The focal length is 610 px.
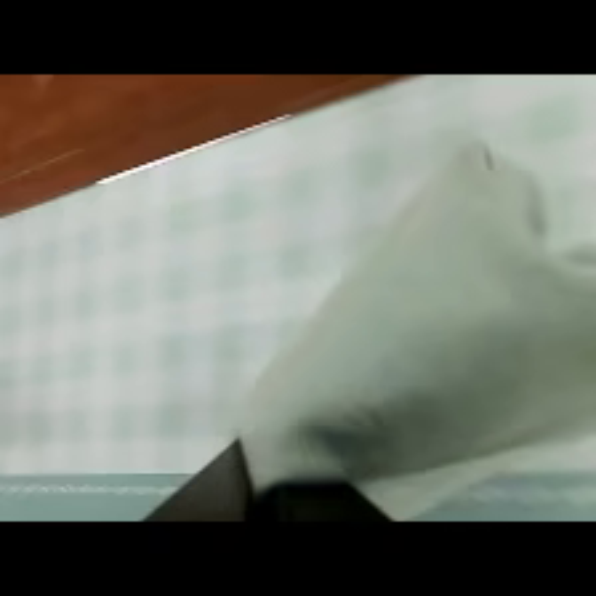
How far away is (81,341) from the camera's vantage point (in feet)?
2.547

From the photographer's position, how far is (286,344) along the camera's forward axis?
61.2 centimetres

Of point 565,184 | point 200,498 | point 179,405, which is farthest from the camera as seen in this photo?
point 179,405

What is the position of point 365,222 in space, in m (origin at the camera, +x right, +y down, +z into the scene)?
(0.102, -0.104, 0.580)

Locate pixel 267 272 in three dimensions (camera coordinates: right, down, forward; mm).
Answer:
(9, -61, 633)

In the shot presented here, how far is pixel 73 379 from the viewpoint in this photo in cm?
78.2

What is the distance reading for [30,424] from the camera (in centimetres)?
81.5

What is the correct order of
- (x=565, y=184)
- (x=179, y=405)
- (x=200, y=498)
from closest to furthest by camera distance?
(x=200, y=498)
(x=565, y=184)
(x=179, y=405)

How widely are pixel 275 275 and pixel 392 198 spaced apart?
140mm

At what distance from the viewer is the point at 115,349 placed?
2.431 feet

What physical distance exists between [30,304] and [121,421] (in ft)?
0.794

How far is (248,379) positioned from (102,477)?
0.792 ft

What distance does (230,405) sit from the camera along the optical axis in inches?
25.43

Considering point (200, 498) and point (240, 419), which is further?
point (240, 419)

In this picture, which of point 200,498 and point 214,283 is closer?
point 200,498

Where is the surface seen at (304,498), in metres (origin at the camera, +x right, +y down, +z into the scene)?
(0.011, 0.040, 0.144)

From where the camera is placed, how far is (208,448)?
65.4 centimetres

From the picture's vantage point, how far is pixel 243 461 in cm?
16.9

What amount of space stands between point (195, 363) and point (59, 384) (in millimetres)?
229

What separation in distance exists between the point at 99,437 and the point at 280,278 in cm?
30.9

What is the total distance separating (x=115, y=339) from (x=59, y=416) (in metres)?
0.138

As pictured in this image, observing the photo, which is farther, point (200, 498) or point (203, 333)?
point (203, 333)

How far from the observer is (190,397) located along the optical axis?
0.672m
